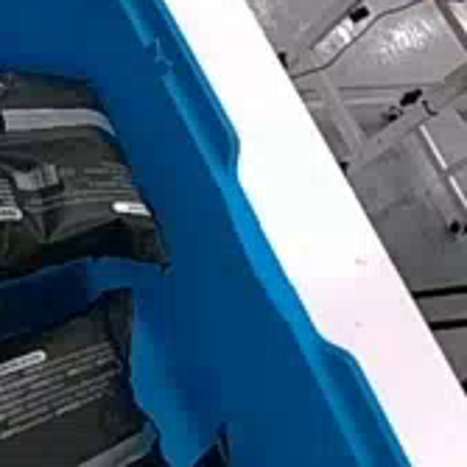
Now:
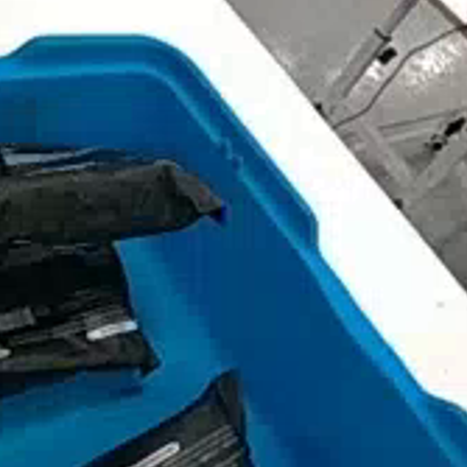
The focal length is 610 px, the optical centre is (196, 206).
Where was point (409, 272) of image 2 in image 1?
[334, 222]
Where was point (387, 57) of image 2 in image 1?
[358, 16]
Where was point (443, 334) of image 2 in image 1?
[355, 288]
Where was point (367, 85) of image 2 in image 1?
[335, 43]
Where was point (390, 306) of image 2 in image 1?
[307, 252]
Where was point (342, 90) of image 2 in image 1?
[308, 44]
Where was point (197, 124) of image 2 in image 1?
[127, 19]
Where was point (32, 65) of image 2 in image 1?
out of view
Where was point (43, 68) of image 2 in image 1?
out of view
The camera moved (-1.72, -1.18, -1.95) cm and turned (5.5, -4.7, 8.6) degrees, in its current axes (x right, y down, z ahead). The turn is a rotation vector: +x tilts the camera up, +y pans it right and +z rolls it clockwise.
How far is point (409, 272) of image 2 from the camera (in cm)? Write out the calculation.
Same point in image 1: (334, 222)
Lens distortion: small
Without the rotation = (334, 222) rotated by (-5.5, 4.7, -8.6) degrees = (394, 256)
Shift in y = 256 - 272 = -16 px
Pixels from centre = 256 - 206 = 50 px
Depth = (focal length × move down - pixels from centre × move ahead) / shift = (610 × (-1.18) - 50 × (-1.95)) / (-16) = (-719.8 - (-97.5)) / (-16) = -622.3 / (-16) = 38.9 cm
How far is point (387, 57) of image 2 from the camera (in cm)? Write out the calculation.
Same point in image 1: (358, 16)
Lens distortion: small
Without the rotation = (358, 16) rotated by (-5.5, 4.7, -8.6) degrees = (381, 49)
Shift in y = 49 - 57 = -8 px, too small to triangulate
Depth by eye ≈ 121.1 cm
